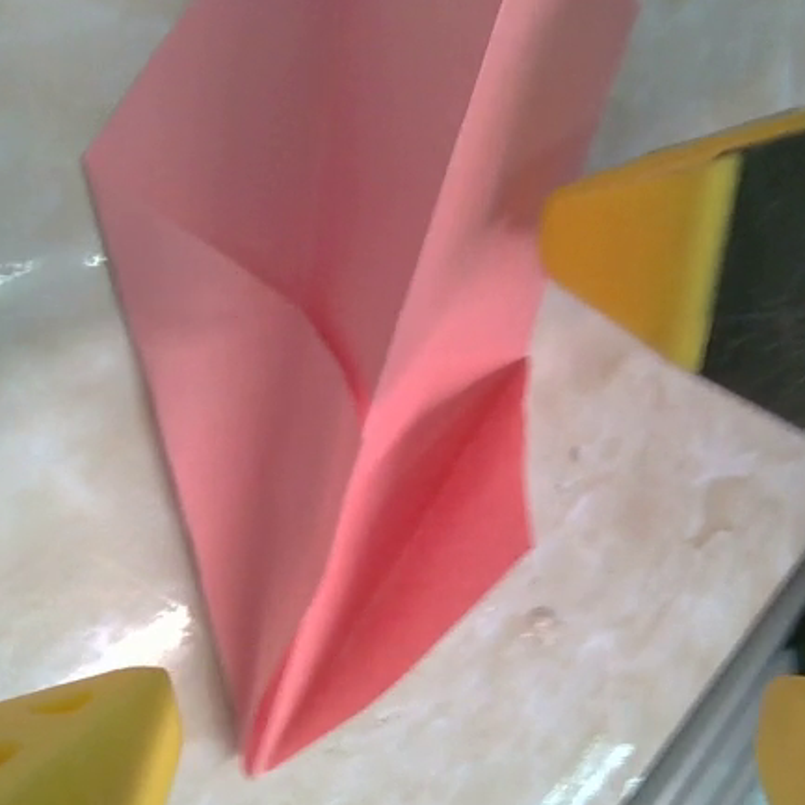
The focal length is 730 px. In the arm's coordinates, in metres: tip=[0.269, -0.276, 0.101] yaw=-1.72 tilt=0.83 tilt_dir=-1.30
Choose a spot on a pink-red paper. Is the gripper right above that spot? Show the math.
Pink-red paper: at (324, 170)
Going straight down, the gripper lands at: (179, 558)
Error right in the image ≈ 0.034 m
Error up in the image ≈ 0.083 m
Image right, in the arm's axes = (cos(yaw), sin(yaw)) = (cos(-1.72), sin(-1.72)) = (-0.149, -0.989)
Image up, in the arm's axes = (-sin(yaw), cos(yaw)) = (0.989, -0.149)
Move = error right × image right + error up × image up = 0.034 × (-0.149, -0.989) + 0.083 × (0.989, -0.149) = (0.077, -0.046) m
New position = tip + move = (0.269, -0.276) + (0.077, -0.046) = (0.346, -0.322) m
Length of the move = √(0.077² + (-0.046)²) = 0.090 m
Lined up (within 0.02 m)? 0.090 ≥ 0.02, so no
